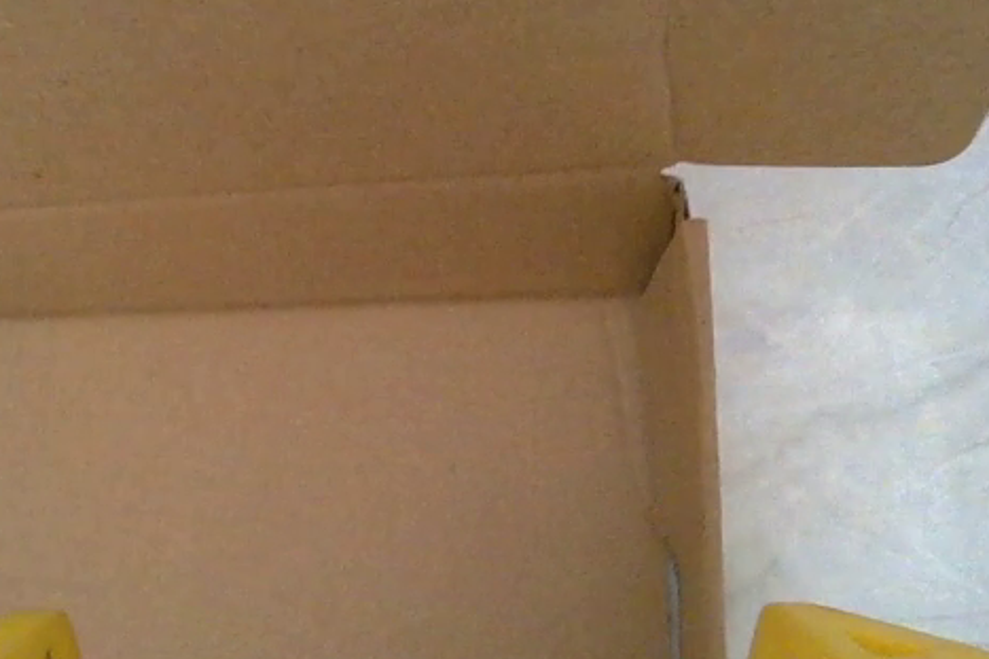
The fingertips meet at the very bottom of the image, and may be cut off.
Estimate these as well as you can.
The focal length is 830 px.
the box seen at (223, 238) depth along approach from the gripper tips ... 11.6cm.
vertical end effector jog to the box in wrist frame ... Up 0.8cm.
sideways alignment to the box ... Left 4.3cm.
